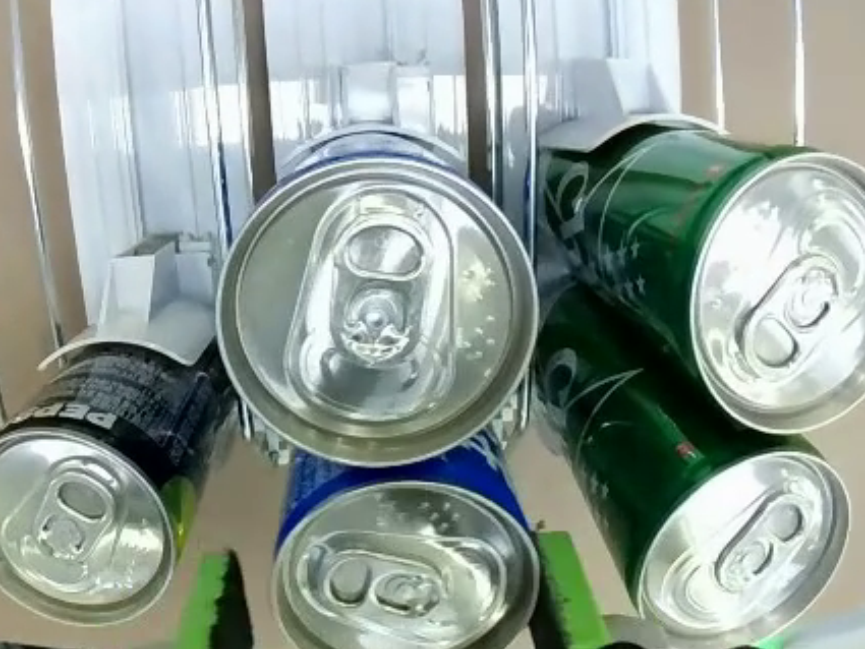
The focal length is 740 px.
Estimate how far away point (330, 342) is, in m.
0.116
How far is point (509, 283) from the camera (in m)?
0.111
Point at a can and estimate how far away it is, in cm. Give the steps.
Position in the image: (406, 566)
Endpoints: (272, 579), (535, 550)
Size in pixels = sqrt((535 - 272)^2 + (579 - 550)^2) = 265 px
True size ≈ 5.0 cm
Depth = focal length * true size / size in pixels = 740 * 5.0 / 265 = 14.0 cm
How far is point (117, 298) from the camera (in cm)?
21.8
